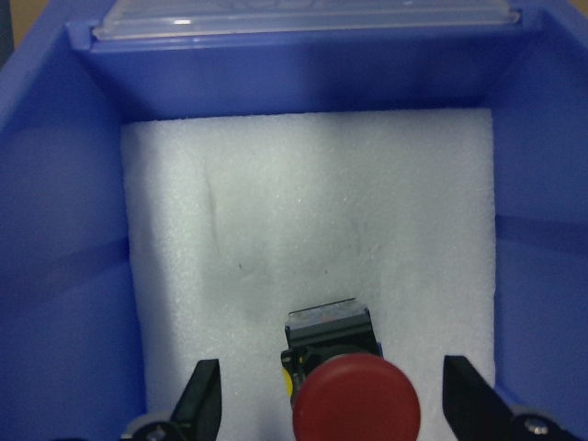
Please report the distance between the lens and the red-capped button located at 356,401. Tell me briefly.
5.1 inches.
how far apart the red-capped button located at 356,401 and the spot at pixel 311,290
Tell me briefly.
Roughly 3.2 inches.
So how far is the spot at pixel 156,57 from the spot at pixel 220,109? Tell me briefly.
Close to 1.5 inches.
